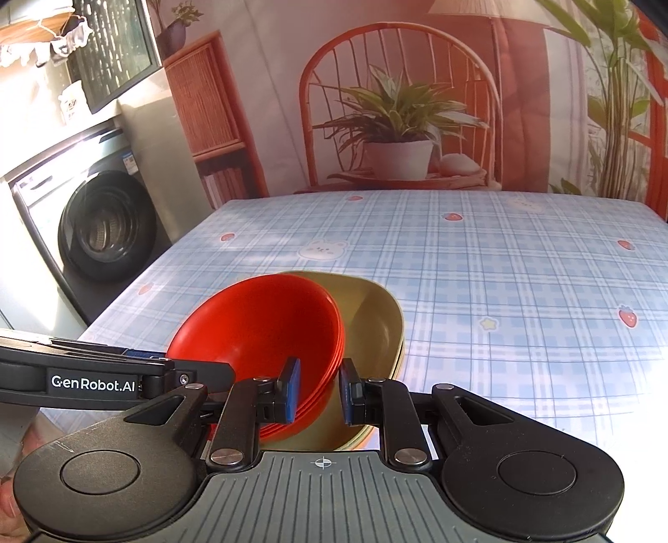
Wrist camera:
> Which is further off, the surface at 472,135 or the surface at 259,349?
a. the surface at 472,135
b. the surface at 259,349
a
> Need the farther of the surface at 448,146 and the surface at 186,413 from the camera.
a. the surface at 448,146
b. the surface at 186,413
a
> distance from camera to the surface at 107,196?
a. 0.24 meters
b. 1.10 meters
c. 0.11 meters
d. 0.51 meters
b
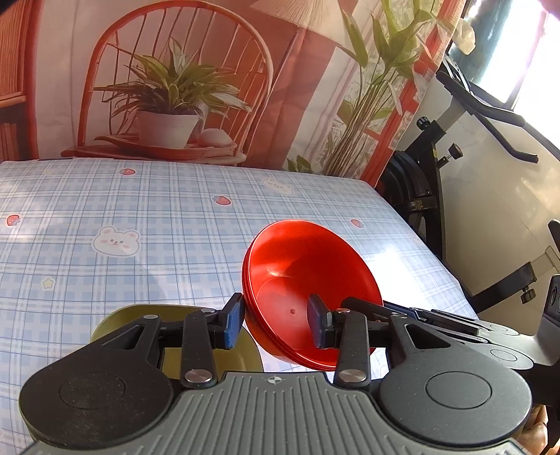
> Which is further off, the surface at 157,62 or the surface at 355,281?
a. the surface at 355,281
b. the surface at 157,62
b
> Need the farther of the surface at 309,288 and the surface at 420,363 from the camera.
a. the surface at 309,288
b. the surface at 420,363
a
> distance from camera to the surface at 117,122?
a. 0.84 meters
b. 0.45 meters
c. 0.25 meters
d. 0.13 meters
b
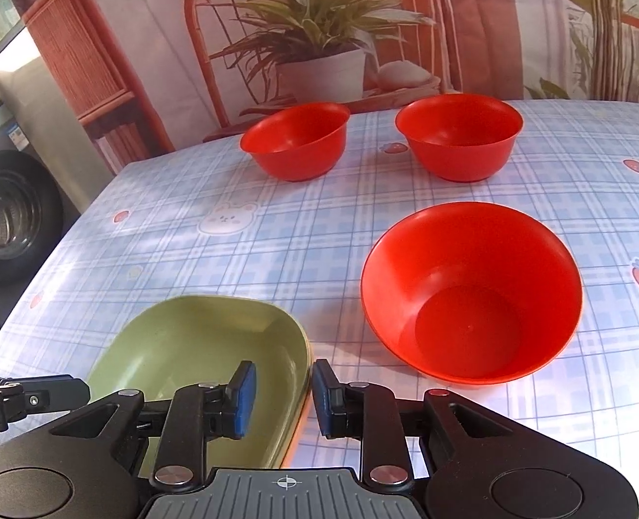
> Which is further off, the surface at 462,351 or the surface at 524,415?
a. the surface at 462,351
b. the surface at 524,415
a
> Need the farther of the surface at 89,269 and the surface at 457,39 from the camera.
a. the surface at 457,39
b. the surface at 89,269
a
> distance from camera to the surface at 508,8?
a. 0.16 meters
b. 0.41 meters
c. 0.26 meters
b
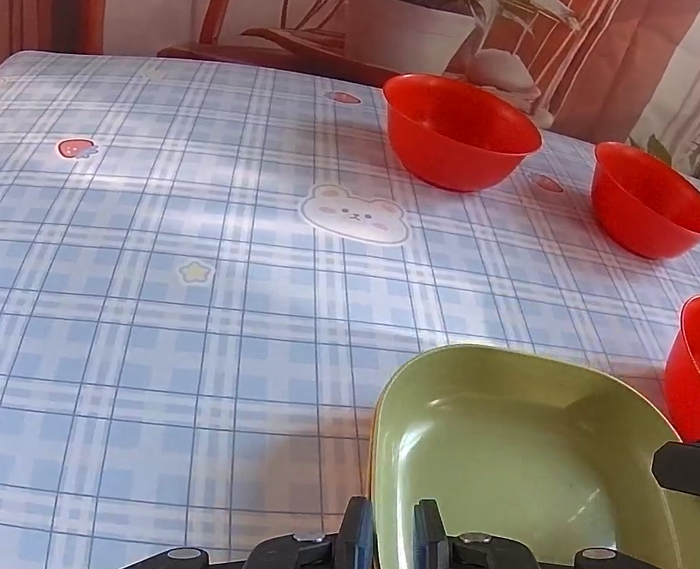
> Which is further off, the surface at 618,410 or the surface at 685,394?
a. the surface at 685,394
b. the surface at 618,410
a
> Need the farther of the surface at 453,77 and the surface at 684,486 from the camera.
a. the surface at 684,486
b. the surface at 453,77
b
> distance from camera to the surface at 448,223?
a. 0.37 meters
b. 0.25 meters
a
